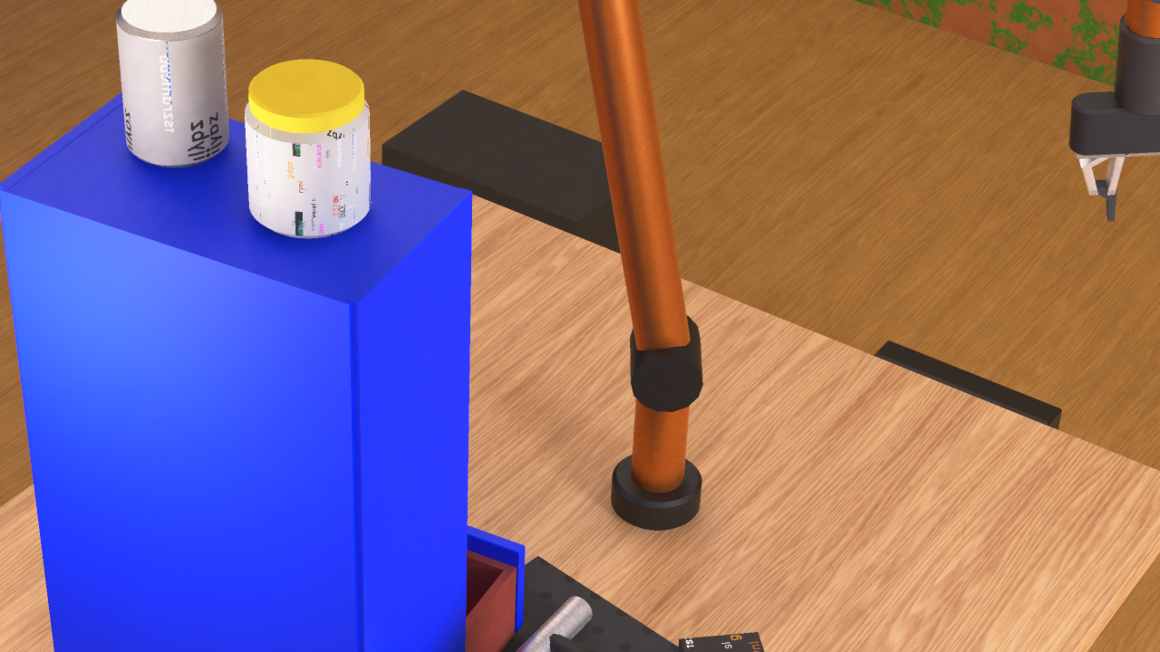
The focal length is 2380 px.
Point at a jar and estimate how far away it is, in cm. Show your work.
Position in the image: (308, 148)
Edge pixels: (306, 59), (309, 237)
Size in the image = √((309 - 306)² + (237 - 59)²) = 178 px
Actual size ≈ 12.3 cm
Depth = focal length × actual size / size in the image = 2380 × 12.3 / 178 = 164.5 cm
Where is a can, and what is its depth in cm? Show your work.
Position in the image: (173, 81)
Edge pixels: (121, 85), (226, 79)
Size in the image = √((226 - 121)² + (85 - 79)²) = 105 px
Actual size ≈ 7.3 cm
Depth = focal length × actual size / size in the image = 2380 × 7.3 / 105 = 165.5 cm
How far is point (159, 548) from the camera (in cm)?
180.1
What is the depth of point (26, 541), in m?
2.197
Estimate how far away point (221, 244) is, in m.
1.628
